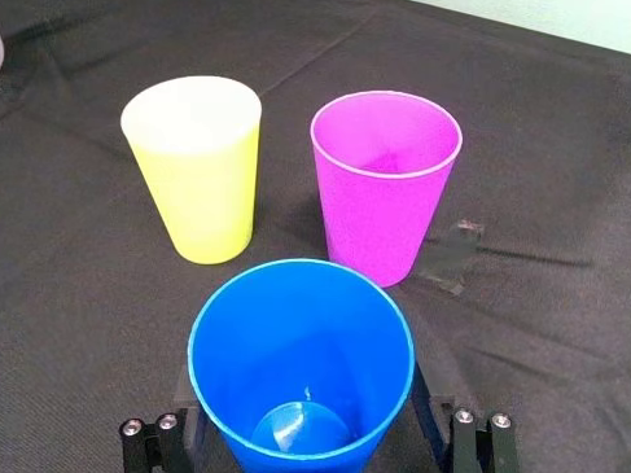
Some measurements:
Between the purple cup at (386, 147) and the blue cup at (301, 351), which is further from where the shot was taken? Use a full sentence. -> Between the blue cup at (301, 351) and the purple cup at (386, 147), the greater distance from the camera belongs to the purple cup.
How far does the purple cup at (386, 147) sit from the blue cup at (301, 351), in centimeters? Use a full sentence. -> The real-world distance between the blue cup at (301, 351) and the purple cup at (386, 147) is approximately 11.9 cm.
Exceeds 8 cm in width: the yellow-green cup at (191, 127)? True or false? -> false
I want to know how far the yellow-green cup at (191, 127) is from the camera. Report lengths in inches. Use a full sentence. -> The depth of the yellow-green cup at (191, 127) is 10.2 in.
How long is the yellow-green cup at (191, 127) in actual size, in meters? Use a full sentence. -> Judging from the image, the yellow-green cup at (191, 127) is about 0.092 m long.
